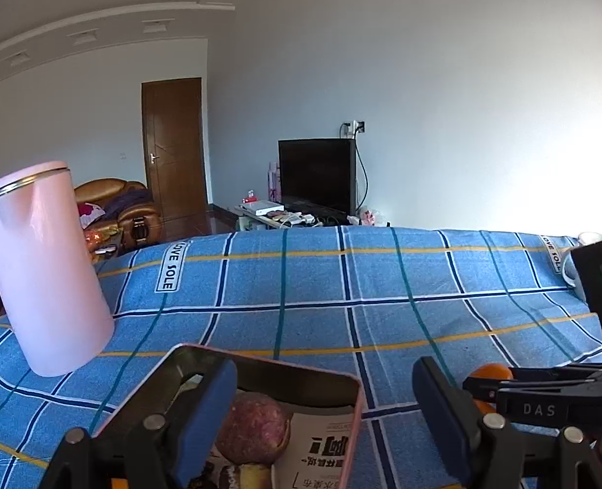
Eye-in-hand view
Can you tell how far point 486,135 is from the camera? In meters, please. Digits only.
1.04
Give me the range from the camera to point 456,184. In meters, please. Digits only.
1.23
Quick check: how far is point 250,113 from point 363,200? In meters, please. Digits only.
1.76
